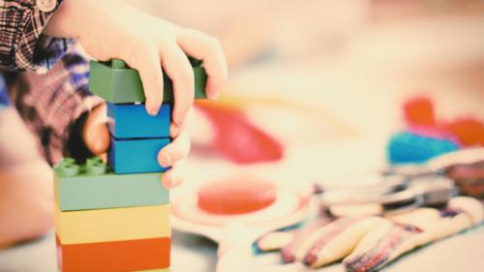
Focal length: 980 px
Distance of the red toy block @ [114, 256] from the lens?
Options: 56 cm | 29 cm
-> 56 cm
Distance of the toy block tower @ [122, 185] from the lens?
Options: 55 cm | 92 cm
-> 55 cm
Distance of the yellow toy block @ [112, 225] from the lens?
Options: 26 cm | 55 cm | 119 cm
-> 55 cm
